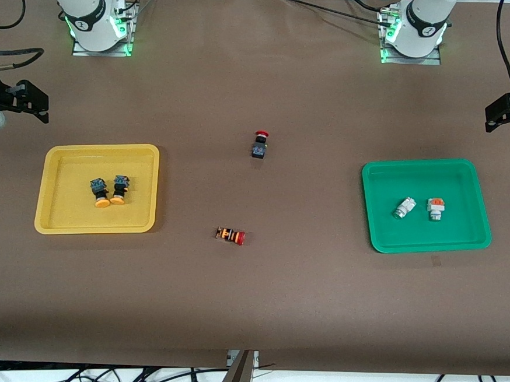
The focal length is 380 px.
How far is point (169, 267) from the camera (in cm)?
103.3
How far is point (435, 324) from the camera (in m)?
0.986
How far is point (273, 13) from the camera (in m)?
1.288
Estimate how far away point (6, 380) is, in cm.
95.2
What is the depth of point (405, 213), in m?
1.060
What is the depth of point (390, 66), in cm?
123.3
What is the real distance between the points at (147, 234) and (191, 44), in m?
0.643
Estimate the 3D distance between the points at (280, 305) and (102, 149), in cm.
68.1
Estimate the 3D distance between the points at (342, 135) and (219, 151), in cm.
37.6
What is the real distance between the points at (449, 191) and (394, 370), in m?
0.519
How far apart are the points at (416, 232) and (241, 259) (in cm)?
49.1
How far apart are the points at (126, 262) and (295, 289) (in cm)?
46.3
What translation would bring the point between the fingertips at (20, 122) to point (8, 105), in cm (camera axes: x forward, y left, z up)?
-7.9, -2.8, 1.4
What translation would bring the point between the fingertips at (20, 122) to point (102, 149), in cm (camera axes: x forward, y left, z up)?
42.9, 1.9, -0.7
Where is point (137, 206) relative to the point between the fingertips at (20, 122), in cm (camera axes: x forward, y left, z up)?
38.8, -9.6, -17.3
